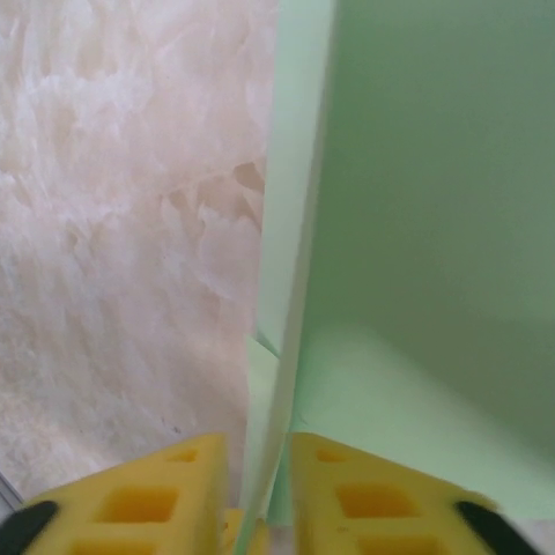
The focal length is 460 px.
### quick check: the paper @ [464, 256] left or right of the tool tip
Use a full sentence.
Compared with the jaws, the paper @ [464, 256] is off to the right.

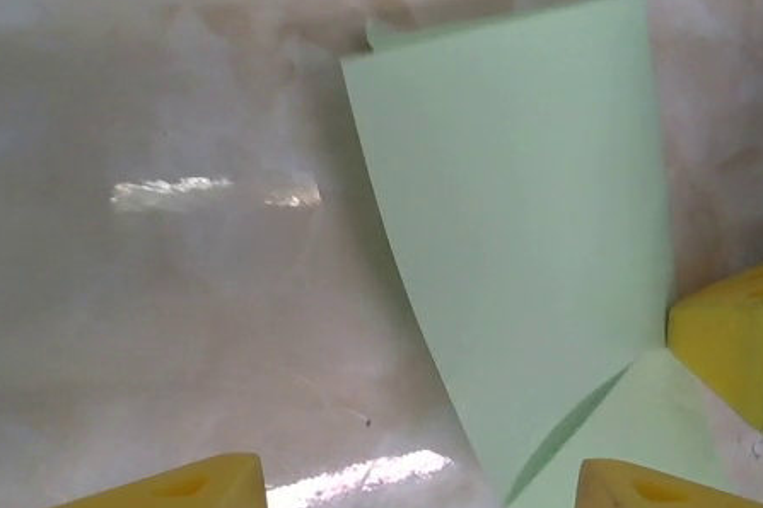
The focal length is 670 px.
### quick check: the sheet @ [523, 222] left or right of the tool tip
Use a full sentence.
Compared with the jaws, the sheet @ [523, 222] is off to the right.

